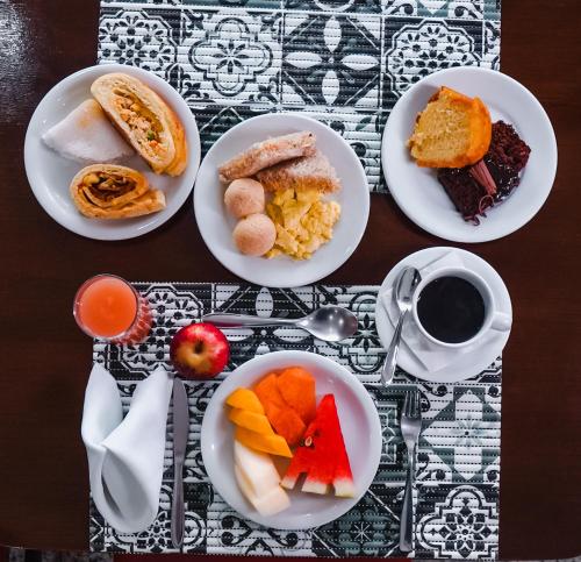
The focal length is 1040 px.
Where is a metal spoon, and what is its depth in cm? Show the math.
Position in the image: (311, 322)
Opposite edges: (202, 319), (356, 324)
Apparent span = √((356 - 202)² + (324 - 319)²) = 154 px
True span ≈ 17.3 cm
Depth = focal length × true span / apparent span = 1040 × 17.3 / 154 = 116.8 cm
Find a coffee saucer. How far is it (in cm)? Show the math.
Position in the image: (458, 356)
Opposite edges: (438, 247), (457, 381)
Apparent span = √((457 - 438)² + (381 - 247)²) = 135 px
True span ≈ 15.0 cm
Depth = focal length × true span / apparent span = 1040 × 15.0 / 135 = 115.6 cm
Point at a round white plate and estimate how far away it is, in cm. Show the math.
Position in the image: (350, 424)
Opposite edges: (203, 456), (380, 424)
Apparent span = √((380 - 203)² + (456 - 424)²) = 180 px
True span ≈ 19.8 cm
Depth = focal length × true span / apparent span = 1040 × 19.8 / 180 = 114.4 cm
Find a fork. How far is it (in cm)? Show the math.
Position in the image: (410, 443)
Opposite edges: (406, 552), (414, 390)
Apparent span = √((414 - 406)² + (552 - 390)²) = 162 px
True span ≈ 18.2 cm
Depth = focal length × true span / apparent span = 1040 × 18.2 / 162 = 116.8 cm
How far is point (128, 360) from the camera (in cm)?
118.6
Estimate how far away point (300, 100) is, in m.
1.204
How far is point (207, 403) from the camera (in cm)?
118.0
